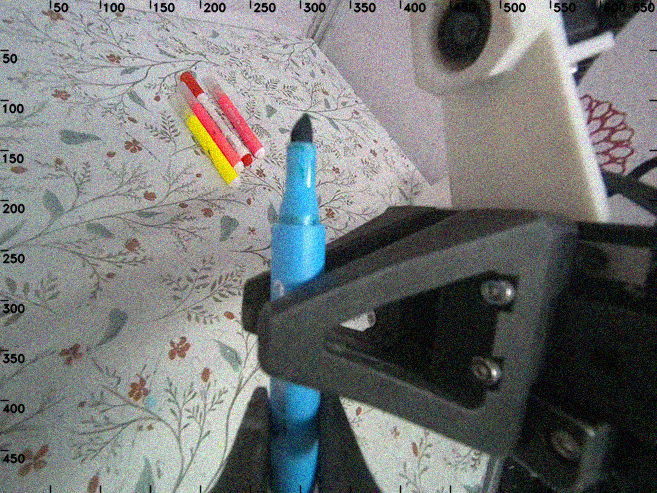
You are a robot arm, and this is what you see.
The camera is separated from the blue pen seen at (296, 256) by 3 inches.
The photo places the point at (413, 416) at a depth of 3 inches.
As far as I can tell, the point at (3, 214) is 7 inches from the camera.
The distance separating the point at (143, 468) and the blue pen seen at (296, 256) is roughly 8 inches.
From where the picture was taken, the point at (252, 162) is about 14 inches away.
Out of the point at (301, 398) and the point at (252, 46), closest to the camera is the point at (301, 398).
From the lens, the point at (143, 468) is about 7 inches away.
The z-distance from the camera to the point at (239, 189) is 12 inches.
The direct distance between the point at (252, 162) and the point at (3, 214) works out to 9 inches.
